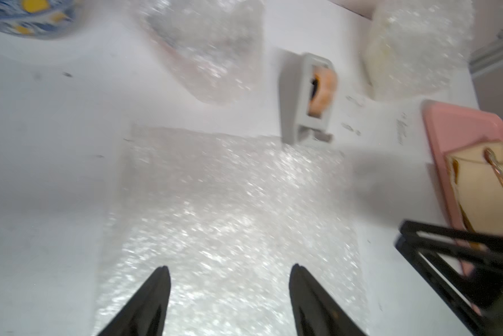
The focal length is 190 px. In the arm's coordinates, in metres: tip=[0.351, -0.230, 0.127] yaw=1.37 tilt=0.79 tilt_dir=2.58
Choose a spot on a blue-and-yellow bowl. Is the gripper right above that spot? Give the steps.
Blue-and-yellow bowl: pixel (26, 18)
Spot straight below the gripper: (193, 247)
Gap right in the image ≈ -0.161 m
Gap up in the image ≈ 0.191 m
Image right, in the arm's axes = (cos(yaw), sin(yaw)) = (cos(1.37), sin(1.37)) = (0.199, 0.980)
Image up, in the arm's axes = (-sin(yaw), cos(yaw)) = (-0.980, 0.199)
Move = gap right · image right + gap up · image up = -0.161 · (0.199, 0.980) + 0.191 · (-0.980, 0.199) = (-0.219, -0.120) m
Target = tip + move = (0.351, -0.230) + (-0.219, -0.120) = (0.132, -0.350) m
Distance to move = √((-0.219)² + (-0.120)²) = 0.250 m
Lined up (within 0.02 m)? 0.250 ≥ 0.02, so no
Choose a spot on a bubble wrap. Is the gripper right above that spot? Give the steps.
Bubble wrap: pixel (231, 208)
Spot straight below the gripper: (193, 247)
Gap right in the image ≈ 0.041 m
Gap up in the image ≈ 0.038 m
Image right, in the arm's axes = (cos(yaw), sin(yaw)) = (cos(1.37), sin(1.37)) = (0.199, 0.980)
Image up, in the arm's axes = (-sin(yaw), cos(yaw)) = (-0.980, 0.199)
Move = gap right · image right + gap up · image up = 0.041 · (0.199, 0.980) + 0.038 · (-0.980, 0.199) = (-0.029, 0.048) m
Target = tip + move = (0.351, -0.230) + (-0.029, 0.048) = (0.322, -0.182) m
Distance to move = √((-0.029)² + 0.048²) = 0.056 m
Lined up (within 0.02 m)? 0.056 ≥ 0.02, so no
